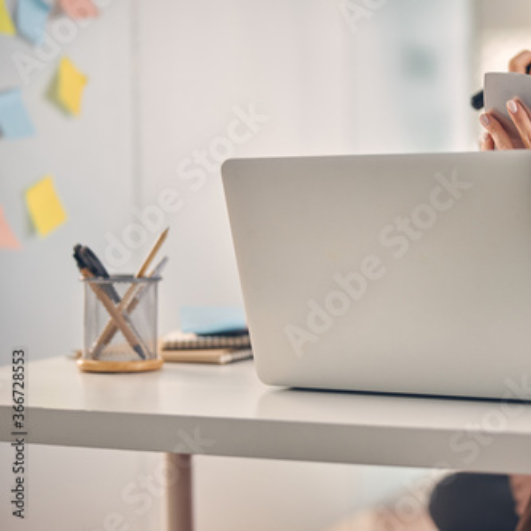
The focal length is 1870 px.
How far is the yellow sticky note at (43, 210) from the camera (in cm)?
285.1
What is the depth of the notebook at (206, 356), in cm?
231.1
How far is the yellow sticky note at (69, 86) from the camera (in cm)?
291.1
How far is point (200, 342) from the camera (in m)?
2.350
